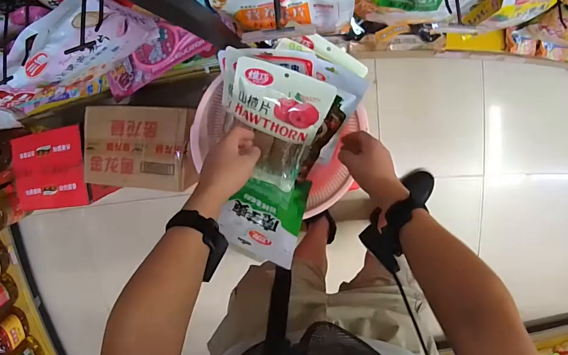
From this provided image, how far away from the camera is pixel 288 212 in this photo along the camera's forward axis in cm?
68.3

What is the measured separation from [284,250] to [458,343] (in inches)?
13.63

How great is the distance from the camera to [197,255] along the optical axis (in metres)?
0.405

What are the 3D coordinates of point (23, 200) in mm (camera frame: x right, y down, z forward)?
(-974, 42, 1116)

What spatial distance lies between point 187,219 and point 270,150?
268 millimetres

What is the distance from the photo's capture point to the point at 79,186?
1.102 meters

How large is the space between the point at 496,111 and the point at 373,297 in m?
1.103

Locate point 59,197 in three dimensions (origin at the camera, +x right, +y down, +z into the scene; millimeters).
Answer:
(-804, 39, 1134)

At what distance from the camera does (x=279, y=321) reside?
54.4 centimetres

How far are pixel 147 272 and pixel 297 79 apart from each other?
0.367 meters

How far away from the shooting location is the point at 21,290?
129.2 centimetres

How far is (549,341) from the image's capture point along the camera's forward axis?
1.268 metres

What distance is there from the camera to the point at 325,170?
2.558 feet

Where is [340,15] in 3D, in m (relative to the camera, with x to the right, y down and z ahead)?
(0.102, -0.317, 0.655)

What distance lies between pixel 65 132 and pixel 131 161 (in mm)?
311

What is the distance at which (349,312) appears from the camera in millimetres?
591

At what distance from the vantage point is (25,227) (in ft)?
4.596
